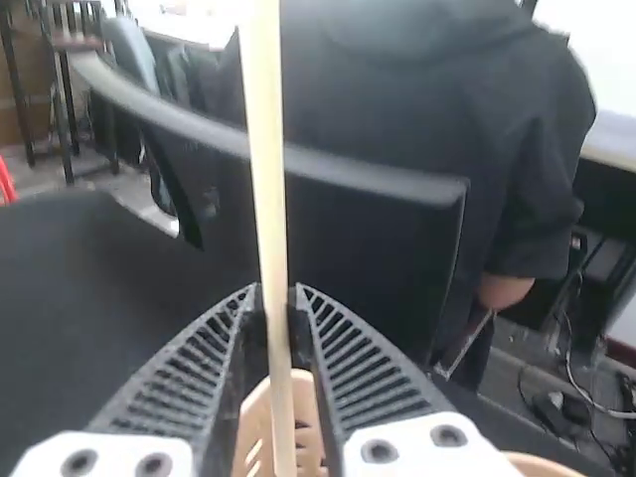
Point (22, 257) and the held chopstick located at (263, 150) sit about 43 cm from each other.
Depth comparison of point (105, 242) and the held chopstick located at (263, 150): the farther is point (105, 242).
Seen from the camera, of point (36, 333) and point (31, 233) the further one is point (31, 233).
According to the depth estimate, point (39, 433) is 30 cm from the camera.
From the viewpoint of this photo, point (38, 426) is 30 cm away.
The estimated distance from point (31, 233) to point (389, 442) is 50 cm.
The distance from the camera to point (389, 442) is 8 cm.
